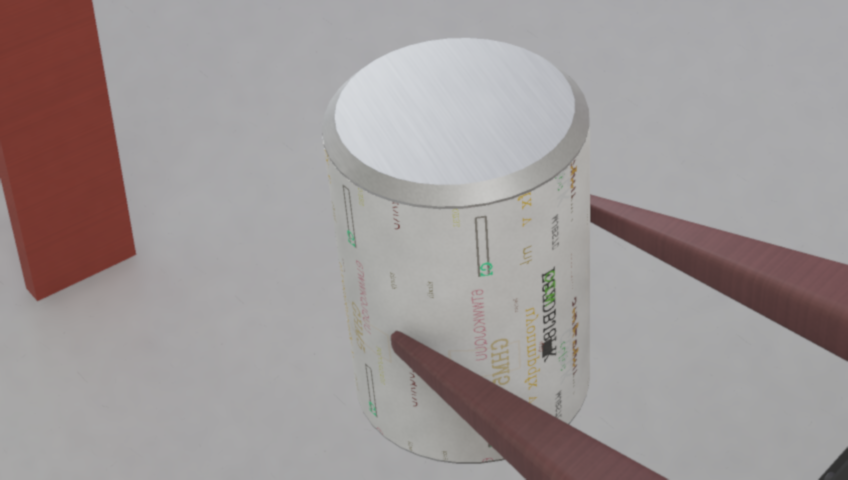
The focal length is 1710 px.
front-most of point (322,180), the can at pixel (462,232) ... The can at pixel (462,232).
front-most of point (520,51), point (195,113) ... Point (520,51).
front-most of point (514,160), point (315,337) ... Point (514,160).
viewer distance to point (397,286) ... 470 millimeters.
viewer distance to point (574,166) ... 459 millimeters.
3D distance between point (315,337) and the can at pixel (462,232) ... 1856 millimeters.
